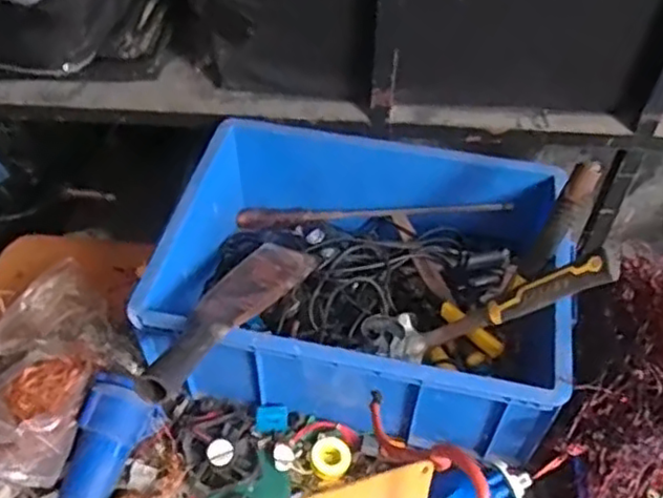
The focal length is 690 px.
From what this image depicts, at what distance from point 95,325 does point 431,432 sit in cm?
47.7

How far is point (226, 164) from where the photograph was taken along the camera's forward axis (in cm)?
98.6

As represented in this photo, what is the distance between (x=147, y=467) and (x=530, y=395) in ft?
1.481

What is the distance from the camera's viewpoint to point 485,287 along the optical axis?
3.267 feet

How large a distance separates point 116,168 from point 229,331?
1375 mm

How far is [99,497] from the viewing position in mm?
735

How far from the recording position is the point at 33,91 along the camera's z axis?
0.967 metres

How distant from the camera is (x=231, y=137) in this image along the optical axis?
993mm

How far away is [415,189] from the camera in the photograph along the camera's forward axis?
1.017m

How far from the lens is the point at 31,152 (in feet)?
5.907

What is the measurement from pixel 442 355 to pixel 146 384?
0.393 metres

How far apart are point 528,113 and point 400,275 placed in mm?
300

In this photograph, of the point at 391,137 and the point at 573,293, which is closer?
the point at 573,293

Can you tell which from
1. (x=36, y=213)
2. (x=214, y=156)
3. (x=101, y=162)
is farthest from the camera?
(x=101, y=162)

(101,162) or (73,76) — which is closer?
(73,76)

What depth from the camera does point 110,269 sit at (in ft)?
3.294

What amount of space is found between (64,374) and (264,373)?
8.95 inches

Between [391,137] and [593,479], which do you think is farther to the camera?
[391,137]

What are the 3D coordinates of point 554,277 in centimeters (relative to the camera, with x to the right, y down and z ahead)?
(24.6, 3.2, 75.7)

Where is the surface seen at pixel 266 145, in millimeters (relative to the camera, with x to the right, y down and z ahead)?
(-96, -154, 1020)

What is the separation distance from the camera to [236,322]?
738 mm

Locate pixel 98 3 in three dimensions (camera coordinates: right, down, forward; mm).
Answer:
(-313, -329, 920)

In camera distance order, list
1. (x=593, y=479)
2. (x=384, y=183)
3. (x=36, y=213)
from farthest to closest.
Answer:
1. (x=36, y=213)
2. (x=384, y=183)
3. (x=593, y=479)
